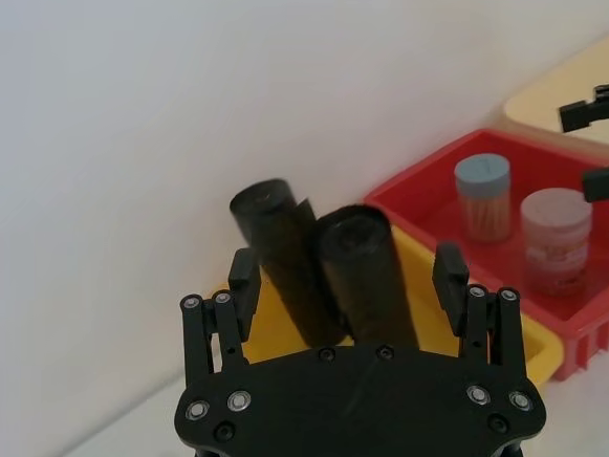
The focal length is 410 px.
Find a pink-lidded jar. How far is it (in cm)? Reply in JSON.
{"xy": [556, 214], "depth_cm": 31.5}
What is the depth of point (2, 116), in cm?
27.1
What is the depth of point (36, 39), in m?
0.27
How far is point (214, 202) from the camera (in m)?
0.37
